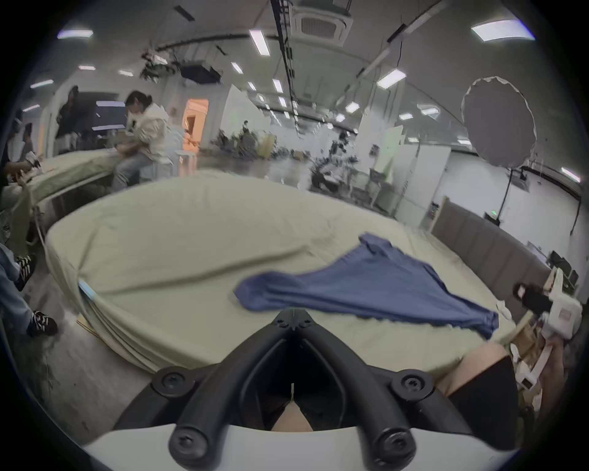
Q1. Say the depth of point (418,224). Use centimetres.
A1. The estimated depth of point (418,224) from the camera is 259 cm.

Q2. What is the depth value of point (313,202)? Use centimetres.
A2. From where the picture was taken, point (313,202) is about 93 cm away.

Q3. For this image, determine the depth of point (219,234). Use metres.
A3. The range from the camera to point (219,234) is 0.41 m.

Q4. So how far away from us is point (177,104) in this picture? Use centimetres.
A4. Point (177,104) is at a depth of 481 cm.

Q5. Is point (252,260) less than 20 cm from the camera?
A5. no

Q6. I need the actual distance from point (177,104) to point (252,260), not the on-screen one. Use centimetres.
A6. The actual distance between point (177,104) and point (252,260) is close to 863 cm.

